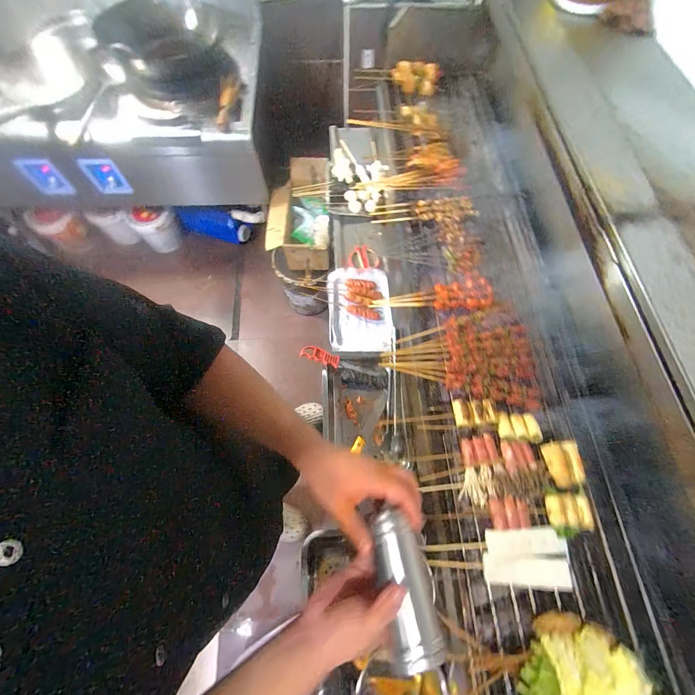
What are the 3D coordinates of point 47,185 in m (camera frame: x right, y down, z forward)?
(-1.384, -0.747, 1.445)

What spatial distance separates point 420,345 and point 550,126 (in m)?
0.624

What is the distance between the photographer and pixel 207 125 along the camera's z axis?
116.3cm

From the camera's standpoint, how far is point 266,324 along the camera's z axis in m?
1.889

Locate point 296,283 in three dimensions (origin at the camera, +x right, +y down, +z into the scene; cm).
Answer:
(-23.7, -29.8, 145.0)

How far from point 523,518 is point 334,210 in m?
1.002

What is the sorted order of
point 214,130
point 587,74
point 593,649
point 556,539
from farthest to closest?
1. point 214,130
2. point 587,74
3. point 556,539
4. point 593,649

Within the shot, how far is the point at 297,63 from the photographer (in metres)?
1.748

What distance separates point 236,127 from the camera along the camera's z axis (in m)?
1.169

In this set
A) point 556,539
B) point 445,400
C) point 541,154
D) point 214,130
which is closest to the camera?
point 556,539

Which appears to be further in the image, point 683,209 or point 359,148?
point 359,148

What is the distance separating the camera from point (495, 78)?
99.2cm

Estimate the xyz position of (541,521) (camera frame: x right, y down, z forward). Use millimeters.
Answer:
(322, 288, 520)

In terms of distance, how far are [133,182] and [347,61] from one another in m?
1.247

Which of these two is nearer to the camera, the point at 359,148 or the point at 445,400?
the point at 445,400

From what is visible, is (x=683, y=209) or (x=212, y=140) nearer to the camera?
(x=683, y=209)

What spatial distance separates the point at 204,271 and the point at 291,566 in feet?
5.549

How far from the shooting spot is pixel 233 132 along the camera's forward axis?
3.870 ft

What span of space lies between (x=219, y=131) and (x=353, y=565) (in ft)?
4.690

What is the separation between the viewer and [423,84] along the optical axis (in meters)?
1.019

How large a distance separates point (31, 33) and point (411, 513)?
2375mm

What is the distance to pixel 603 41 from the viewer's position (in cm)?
88.7

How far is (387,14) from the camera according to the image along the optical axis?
4.363 feet
